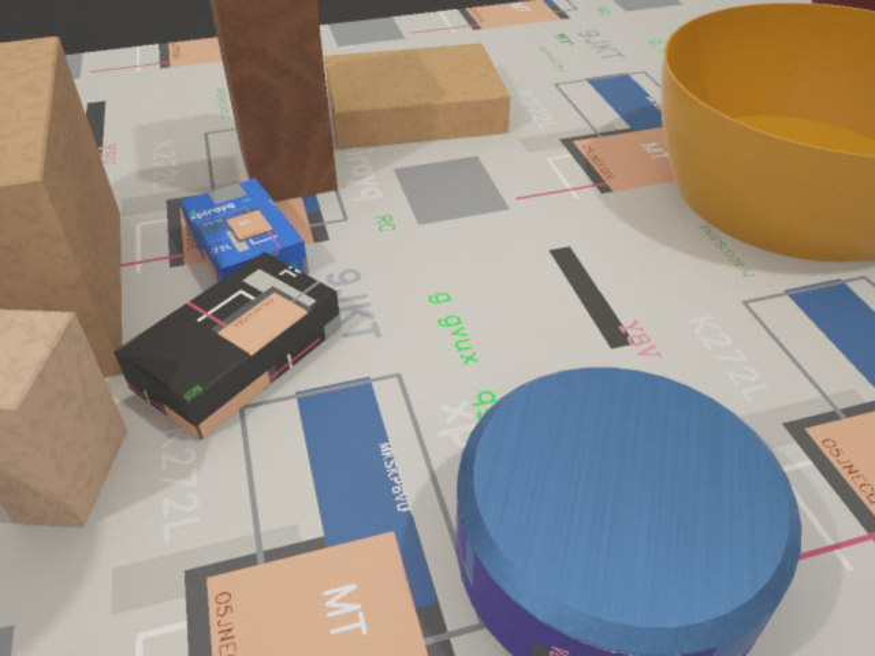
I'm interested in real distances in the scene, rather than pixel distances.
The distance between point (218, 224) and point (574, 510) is 18.6 cm.
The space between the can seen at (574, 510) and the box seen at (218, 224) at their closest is 11.5 cm.
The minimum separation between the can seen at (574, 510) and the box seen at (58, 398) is 10.7 cm.
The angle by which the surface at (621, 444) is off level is 0°.
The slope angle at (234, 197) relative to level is 0°.
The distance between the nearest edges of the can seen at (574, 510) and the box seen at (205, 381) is 7.9 cm.
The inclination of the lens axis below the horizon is 43°.
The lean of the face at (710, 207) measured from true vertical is 23°.
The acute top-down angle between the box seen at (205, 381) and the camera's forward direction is 38°.
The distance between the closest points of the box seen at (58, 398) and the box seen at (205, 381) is 1.2 cm.
